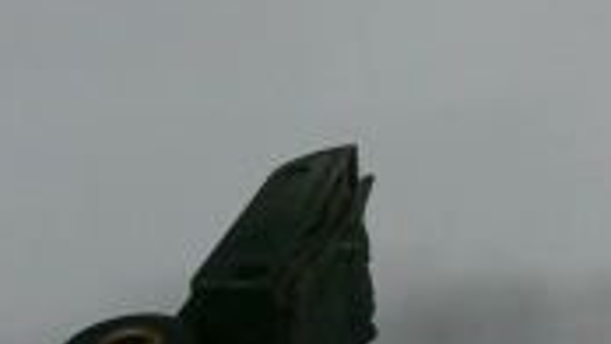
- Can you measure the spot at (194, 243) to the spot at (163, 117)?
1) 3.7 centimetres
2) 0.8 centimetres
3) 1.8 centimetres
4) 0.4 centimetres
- 1) 3.7 centimetres
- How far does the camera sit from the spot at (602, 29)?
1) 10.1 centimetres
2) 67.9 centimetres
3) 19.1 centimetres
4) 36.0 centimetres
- 3) 19.1 centimetres
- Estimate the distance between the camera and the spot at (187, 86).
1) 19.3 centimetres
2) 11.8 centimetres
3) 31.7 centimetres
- 1) 19.3 centimetres
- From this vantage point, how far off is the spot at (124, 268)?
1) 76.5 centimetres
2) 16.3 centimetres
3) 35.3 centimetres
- 2) 16.3 centimetres
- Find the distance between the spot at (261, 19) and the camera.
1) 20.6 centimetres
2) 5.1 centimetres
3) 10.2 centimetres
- 1) 20.6 centimetres
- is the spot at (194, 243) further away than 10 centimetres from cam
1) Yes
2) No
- 1) Yes
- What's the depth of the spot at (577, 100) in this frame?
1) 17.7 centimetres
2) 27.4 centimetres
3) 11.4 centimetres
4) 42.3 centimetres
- 1) 17.7 centimetres
